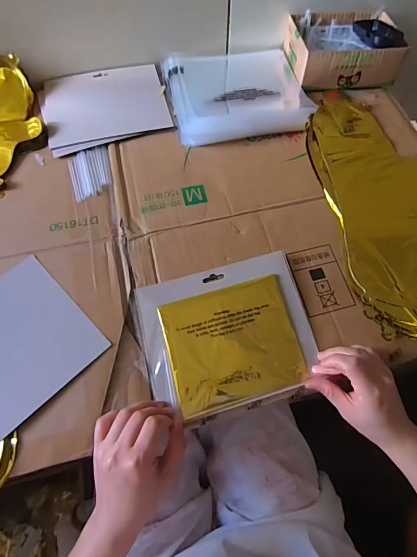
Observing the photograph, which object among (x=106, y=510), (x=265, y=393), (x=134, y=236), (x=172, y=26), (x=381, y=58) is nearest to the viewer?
(x=106, y=510)

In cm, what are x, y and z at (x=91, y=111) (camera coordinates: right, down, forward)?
(-19.3, -27.7, 56.6)

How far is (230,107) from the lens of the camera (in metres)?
0.56

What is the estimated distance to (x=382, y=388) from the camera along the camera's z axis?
36.1cm

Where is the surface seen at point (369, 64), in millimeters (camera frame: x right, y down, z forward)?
(279, -371, 560)

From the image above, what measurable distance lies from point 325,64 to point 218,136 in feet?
0.74

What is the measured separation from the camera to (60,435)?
0.39 meters

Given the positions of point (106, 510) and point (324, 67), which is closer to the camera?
point (106, 510)

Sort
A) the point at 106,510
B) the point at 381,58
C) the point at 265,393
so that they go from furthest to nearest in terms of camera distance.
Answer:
the point at 381,58, the point at 265,393, the point at 106,510

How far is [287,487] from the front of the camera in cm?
48.1

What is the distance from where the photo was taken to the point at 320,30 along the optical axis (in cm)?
60.7

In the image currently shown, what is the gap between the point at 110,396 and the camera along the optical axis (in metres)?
0.41

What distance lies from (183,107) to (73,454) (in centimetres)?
50.5

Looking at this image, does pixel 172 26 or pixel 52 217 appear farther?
pixel 172 26

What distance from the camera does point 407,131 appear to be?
0.57 m

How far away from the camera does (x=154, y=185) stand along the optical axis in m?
0.52

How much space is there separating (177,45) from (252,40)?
0.14 m

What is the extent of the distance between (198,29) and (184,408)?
25.20 inches

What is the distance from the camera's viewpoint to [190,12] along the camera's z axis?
59.2 centimetres

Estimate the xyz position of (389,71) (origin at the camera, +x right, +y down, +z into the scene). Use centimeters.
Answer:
(32.0, -36.7, 57.2)

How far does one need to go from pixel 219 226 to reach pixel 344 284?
18.7 centimetres

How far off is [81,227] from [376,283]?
1.340 feet
